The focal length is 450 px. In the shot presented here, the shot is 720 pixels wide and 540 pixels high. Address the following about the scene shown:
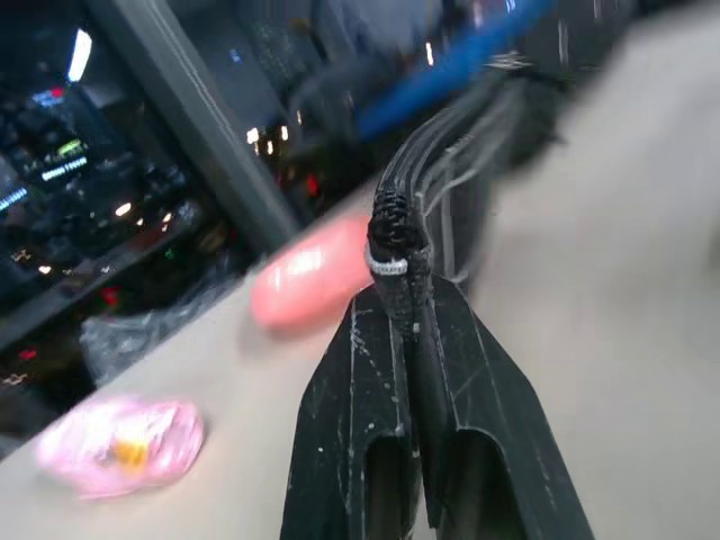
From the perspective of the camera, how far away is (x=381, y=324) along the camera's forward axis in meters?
0.073

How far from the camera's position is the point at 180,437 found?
0.957 ft

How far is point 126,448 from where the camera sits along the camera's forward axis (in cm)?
27.9

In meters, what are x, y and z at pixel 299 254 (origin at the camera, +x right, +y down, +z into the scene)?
(-0.062, -0.020, 0.454)

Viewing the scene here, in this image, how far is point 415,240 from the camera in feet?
0.241

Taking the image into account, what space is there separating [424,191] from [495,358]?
0.130 feet

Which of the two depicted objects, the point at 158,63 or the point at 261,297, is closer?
the point at 261,297

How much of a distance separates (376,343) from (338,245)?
1.255 feet

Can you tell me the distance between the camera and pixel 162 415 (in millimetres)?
297

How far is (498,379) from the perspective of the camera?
0.064 meters

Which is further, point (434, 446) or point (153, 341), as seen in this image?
point (153, 341)

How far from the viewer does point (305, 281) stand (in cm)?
43.4

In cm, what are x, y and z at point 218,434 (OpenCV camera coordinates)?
(-10.4, 11.8, 32.5)

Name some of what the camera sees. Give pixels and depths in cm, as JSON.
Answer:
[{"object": "pink bowl", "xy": [309, 282], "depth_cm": 43.3}]

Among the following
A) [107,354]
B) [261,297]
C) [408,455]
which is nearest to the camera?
[408,455]

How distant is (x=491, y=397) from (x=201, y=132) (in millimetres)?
827

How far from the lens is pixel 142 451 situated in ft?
0.911

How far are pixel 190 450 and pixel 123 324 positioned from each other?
0.572m
